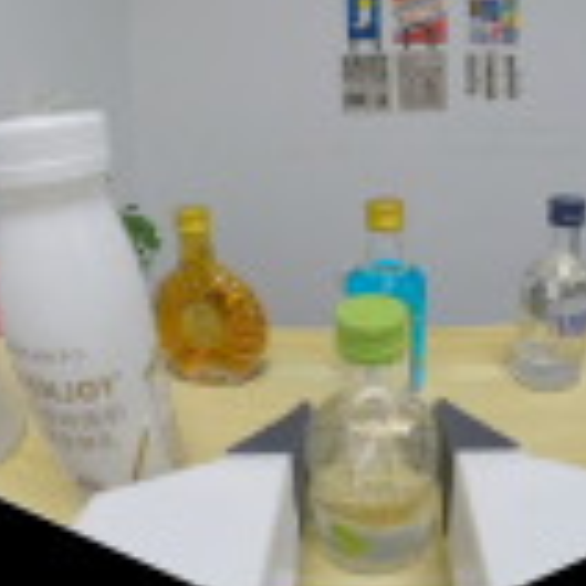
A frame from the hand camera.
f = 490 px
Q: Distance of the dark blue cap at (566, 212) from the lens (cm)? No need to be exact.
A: 19 centimetres.
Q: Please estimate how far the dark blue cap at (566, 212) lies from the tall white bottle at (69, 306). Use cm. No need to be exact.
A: 20 centimetres.
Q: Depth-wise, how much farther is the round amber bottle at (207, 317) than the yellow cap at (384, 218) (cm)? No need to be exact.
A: 3 centimetres.
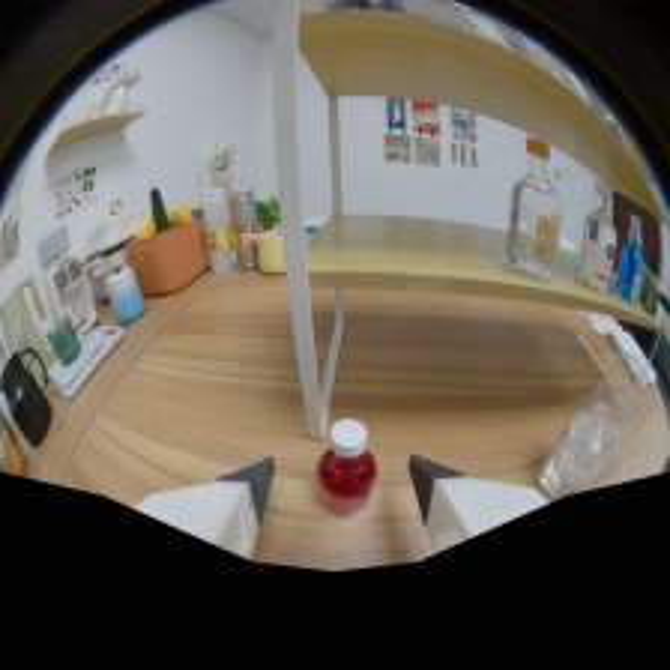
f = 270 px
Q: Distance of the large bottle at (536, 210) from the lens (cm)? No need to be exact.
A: 10 centimetres.
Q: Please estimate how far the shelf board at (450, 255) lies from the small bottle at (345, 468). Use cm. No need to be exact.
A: 15 centimetres.
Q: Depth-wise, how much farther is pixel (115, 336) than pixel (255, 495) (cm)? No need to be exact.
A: 26 centimetres.
